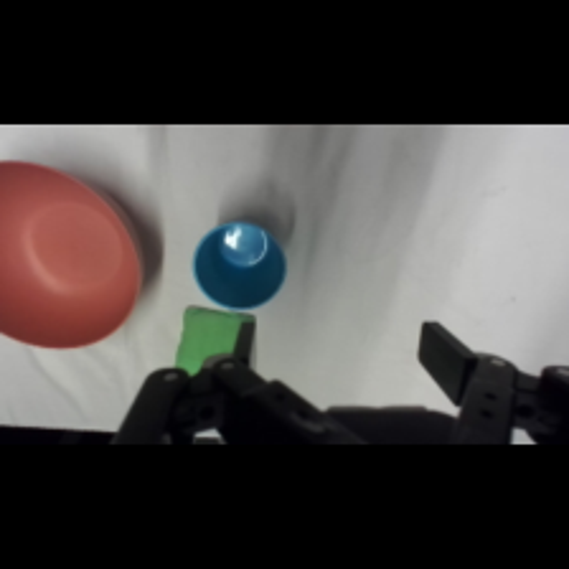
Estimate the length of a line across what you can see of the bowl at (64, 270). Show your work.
True size ~ 16.1 cm
Edges: (71, 179), (71, 346)
Size in the image = 346 - 179 = 167 px
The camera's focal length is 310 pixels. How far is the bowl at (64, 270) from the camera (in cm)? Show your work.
Depth = focal length * true size / size in the image = 310 * 16.1 / 167 = 29.9 cm
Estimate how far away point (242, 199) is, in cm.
31.8
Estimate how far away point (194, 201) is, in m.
0.32
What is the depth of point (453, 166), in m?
0.32
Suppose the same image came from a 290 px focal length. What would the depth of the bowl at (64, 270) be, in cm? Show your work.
Depth = focal length * true size / size in the image = 290 * 16.1 / 167 = 28.0 cm
